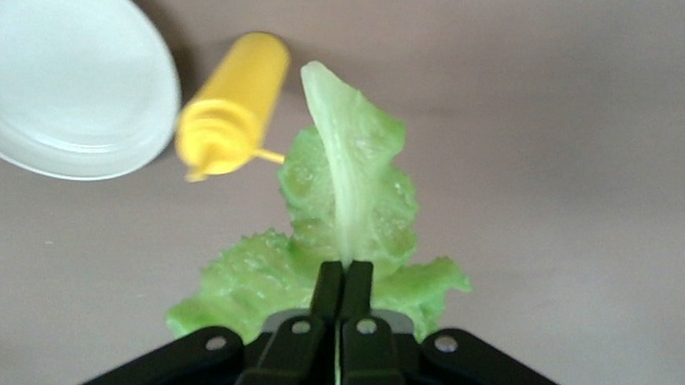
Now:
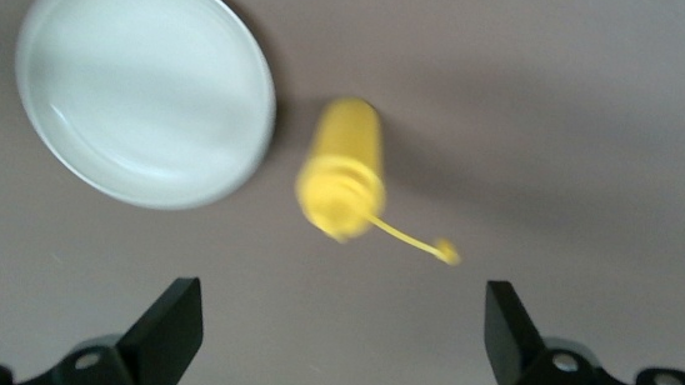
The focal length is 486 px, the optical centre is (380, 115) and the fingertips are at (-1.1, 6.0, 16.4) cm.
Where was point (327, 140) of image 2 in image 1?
[213, 83]
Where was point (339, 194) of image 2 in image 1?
[209, 136]
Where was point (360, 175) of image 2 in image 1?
[229, 113]
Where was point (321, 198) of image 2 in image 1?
[194, 143]
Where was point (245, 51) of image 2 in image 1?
[125, 12]
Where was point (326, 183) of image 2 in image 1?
[196, 128]
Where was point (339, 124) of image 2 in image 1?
[229, 63]
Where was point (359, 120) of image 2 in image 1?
[251, 55]
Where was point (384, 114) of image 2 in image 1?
[290, 41]
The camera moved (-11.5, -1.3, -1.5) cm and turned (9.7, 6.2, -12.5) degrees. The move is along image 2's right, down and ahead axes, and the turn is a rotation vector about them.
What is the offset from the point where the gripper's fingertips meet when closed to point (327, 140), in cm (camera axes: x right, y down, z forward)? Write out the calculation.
Match in image 1: (213, 83)
Lens distortion: small
Corrected for the turn = (213, 83) rotated by (-9.7, -6.2, 12.5) degrees = (155, 122)
Parallax in x = 155 − 327 = -172 px
Pixels from centre = 155 − 380 = -225 px
Depth = (focal length × move right − pixels from centre × move ahead) ÷ parallax = (486 × (-11.5) − (-225) × (-1.5)) ÷ (-172) = (-5589 − 337.5) ÷ (-172) = -5926.5 ÷ (-172) = 34.5 cm
Right of the camera = (x − centre x) × depth ÷ focal length = (327 − 380) × 34.5 ÷ 486 = -3.8 cm
Down from the camera = (y − centre y) × depth ÷ focal length = (140 − 115) × 34.5 ÷ 486 = 1.8 cm
Offset = (right, down, depth) − fingertips = (-3.8, 1.8, 34.5) − (-1.1, 6.0, 16.4) = (-2.7, -4.2, 18.1) cm
Would closing now pinch that exact spot? no
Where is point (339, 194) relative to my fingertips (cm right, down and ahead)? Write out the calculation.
Match in image 1: (209, 136)
Lens distortion: small
Corrected for the turn = (209, 136) rotated by (-9.7, -6.2, 12.5) degrees = (135, 176)
Parallax in x = 135 − 339 = -204 px
Pixels from centre = 135 − 380 = -245 px
Depth = (focal length × move right − pixels from centre × move ahead) ÷ parallax = (486 × (-11.5) − (-245) × (-1.5)) ÷ (-204) = (-5589 − 367.5) ÷ (-204) = -5956.5 ÷ (-204) = 29.2 cm
Right of the camera = (x − centre x) × depth ÷ focal length = (339 − 380) × 29.2 ÷ 486 = -2.5 cm
Down from the camera = (y − centre y) × depth ÷ focal length = (194 − 115) × 29.2 ÷ 486 = 4.7 cm
Offset = (right, down, depth) − fingertips = (-2.5, 4.7, 29.2) − (-1.1, 6.0, 16.4) = (-1.4, -1.3, 12.8) cm
Would closing now pinch that exact spot? no
